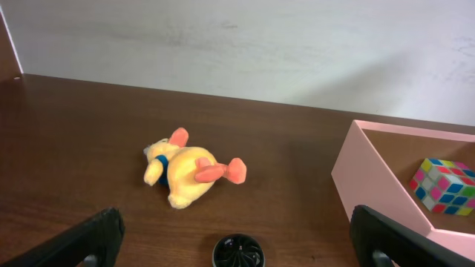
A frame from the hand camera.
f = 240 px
The alignment correction needed for the black round disc at x=238, y=252 in the gripper frame is 0.3 cm to the right and 13.9 cm down.
The arm's lateral step to align the jaws with the colour cube at x=442, y=182 is 28.4 cm to the right.
To reach the yellow-orange plush toy at x=185, y=167, the hand has to go left.
Relative to the camera, the yellow-orange plush toy at x=185, y=167 sits at a depth of 29.5 cm.
